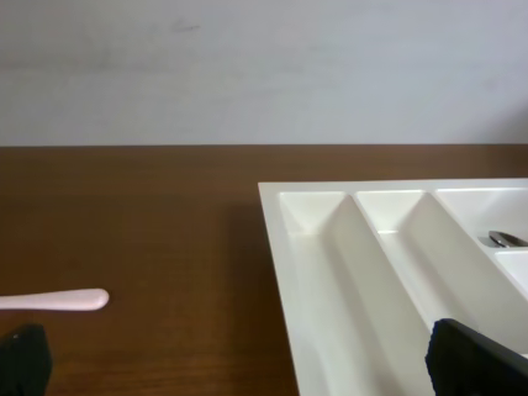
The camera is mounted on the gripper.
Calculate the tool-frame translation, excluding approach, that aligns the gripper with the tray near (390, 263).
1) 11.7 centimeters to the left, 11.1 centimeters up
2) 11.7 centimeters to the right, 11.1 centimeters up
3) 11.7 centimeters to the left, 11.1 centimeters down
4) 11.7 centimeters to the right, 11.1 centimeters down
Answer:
4) 11.7 centimeters to the right, 11.1 centimeters down
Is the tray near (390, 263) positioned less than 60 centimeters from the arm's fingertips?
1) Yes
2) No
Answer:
1) Yes
